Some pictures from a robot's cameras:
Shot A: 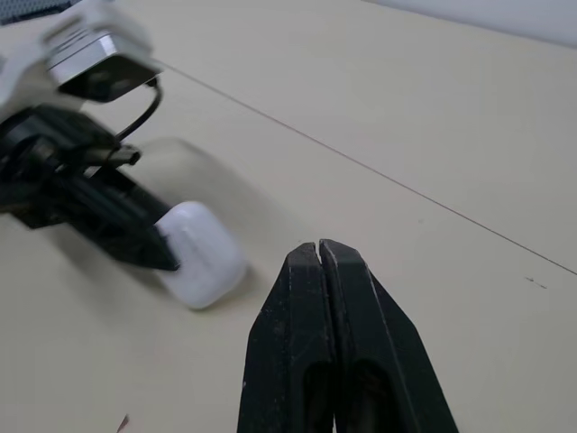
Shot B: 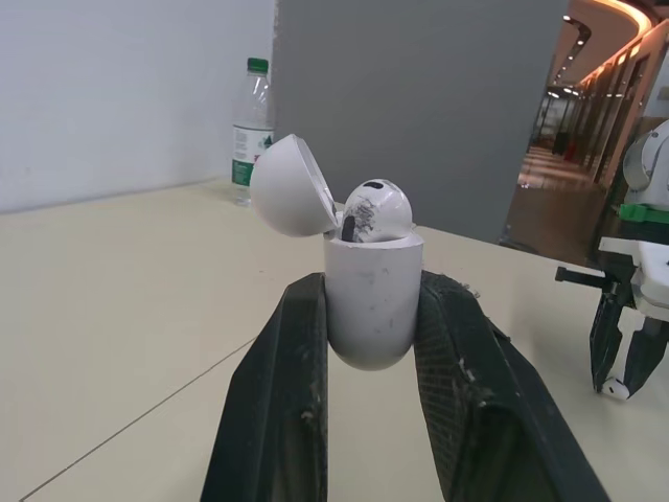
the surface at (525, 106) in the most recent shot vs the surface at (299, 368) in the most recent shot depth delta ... 74 cm
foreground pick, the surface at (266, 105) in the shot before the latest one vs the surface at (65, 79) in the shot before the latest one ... the surface at (65, 79) in the shot before the latest one
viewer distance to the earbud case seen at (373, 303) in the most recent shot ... 8 cm
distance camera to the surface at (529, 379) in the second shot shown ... 6 cm
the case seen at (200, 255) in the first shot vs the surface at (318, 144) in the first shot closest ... the case seen at (200, 255) in the first shot
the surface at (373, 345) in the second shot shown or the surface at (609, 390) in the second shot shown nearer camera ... the surface at (373, 345) in the second shot shown
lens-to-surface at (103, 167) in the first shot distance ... 20 cm
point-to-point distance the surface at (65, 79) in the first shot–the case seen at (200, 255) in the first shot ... 11 cm
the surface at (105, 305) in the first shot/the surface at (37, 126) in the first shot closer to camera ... the surface at (37, 126) in the first shot
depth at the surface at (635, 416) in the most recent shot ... 28 cm
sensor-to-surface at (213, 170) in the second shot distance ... 78 cm
